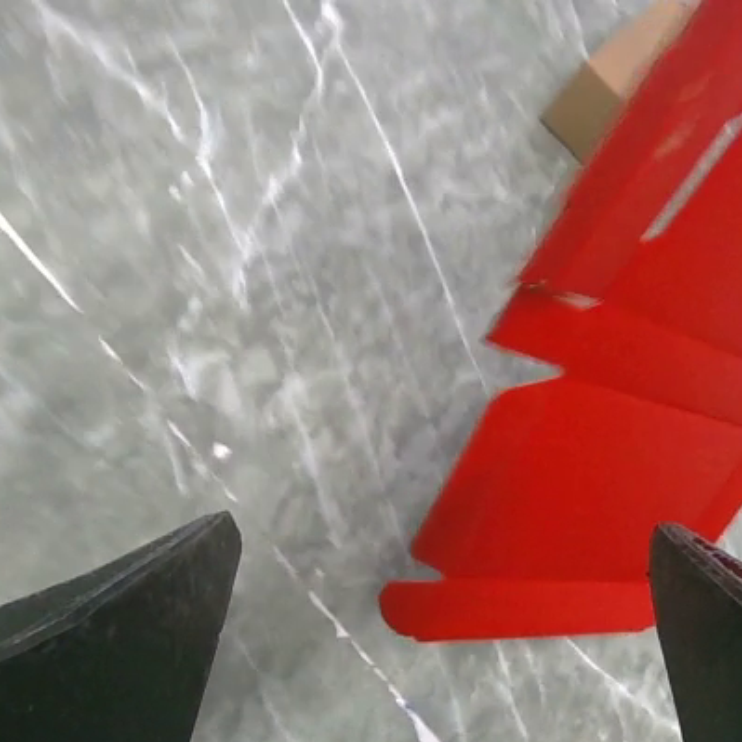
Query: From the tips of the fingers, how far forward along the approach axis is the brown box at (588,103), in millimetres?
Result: 383 millimetres
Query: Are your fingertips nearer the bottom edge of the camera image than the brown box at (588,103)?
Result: yes
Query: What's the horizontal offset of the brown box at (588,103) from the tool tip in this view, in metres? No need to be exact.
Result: right: 0.08 metres
